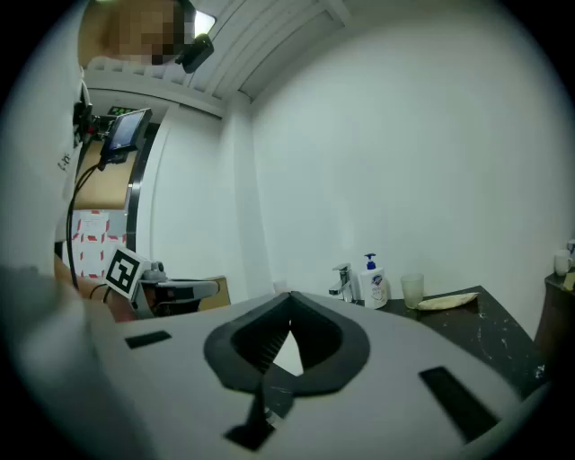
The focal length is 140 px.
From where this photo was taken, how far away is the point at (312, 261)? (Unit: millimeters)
712 mm.

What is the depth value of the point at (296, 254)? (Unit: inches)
30.5 in.

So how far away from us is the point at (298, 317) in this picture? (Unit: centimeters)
8.9 cm.

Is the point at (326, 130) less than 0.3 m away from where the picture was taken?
Nope.

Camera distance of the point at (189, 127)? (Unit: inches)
39.5 in.

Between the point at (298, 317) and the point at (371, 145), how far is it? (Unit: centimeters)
70.6 cm.

